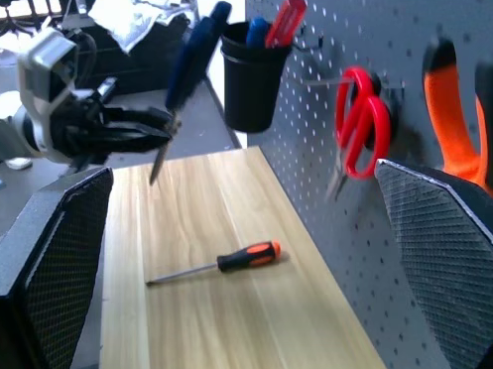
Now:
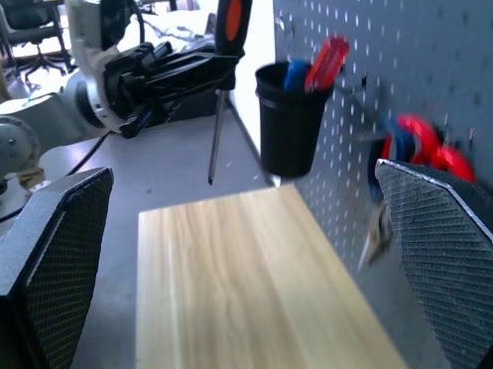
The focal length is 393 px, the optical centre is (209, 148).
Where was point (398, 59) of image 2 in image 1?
[348, 18]
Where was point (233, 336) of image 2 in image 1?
[194, 278]
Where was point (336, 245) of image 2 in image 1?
[294, 200]
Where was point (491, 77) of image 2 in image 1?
[420, 32]
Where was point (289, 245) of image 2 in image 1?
[250, 200]
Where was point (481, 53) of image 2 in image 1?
[413, 10]
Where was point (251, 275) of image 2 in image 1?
[214, 226]
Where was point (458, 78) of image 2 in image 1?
[395, 34]
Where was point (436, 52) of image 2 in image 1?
[379, 10]
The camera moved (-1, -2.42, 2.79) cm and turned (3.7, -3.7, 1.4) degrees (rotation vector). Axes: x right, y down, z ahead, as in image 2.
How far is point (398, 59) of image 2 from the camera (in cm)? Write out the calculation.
In image 1: (348, 18)
Lens distortion: small
Without the rotation = (348, 18) rotated by (-3.7, 3.7, -1.4) degrees = (371, 39)
Shift in x = 371 - 398 = -27 px
Pixels from centre = 371 - 209 = 162 px
Depth = (focal length * move right - pixels from centre * move ahead) / shift = (393 * (-1) - 162 * 2.79) / (-27) = (-393 - 451.98) / (-27) = -844.98 / (-27) = 31.3 cm
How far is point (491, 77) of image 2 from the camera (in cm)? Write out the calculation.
In image 1: (420, 32)
Lens distortion: too large to triangulate
Depth ~ 23.4 cm
